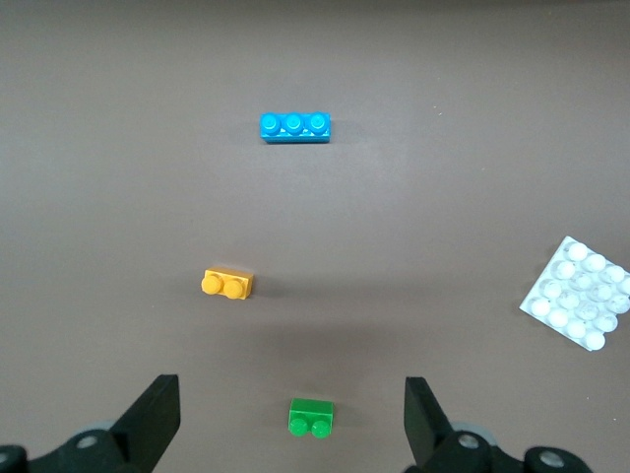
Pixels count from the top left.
The camera is separated from point x=293, y=180 by 0.558 m.
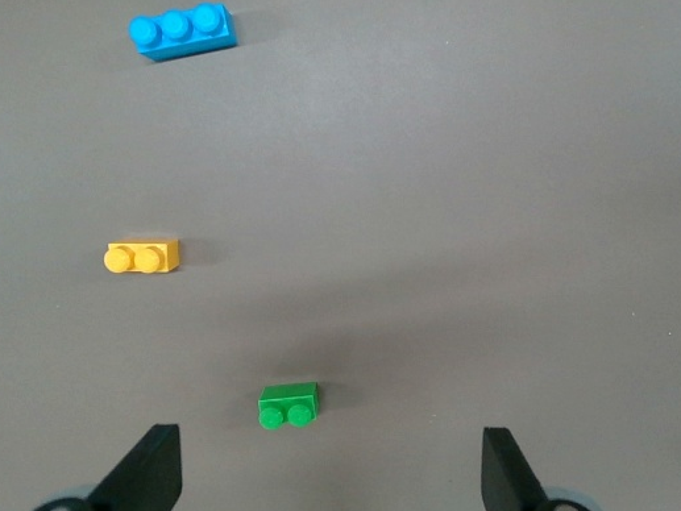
The camera is separated from point x=256, y=224 by 0.584 m.
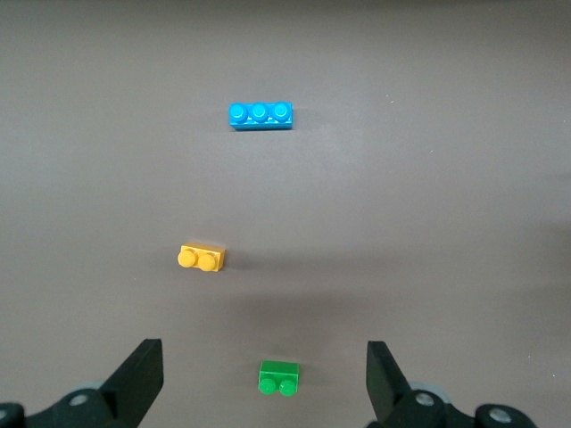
The camera is separated from point x=22, y=261 by 0.579 m.
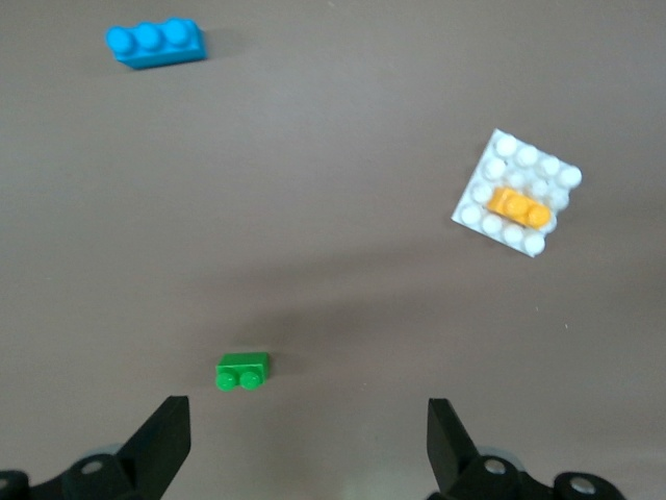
The camera is separated from point x=527, y=148 by 0.509 m.
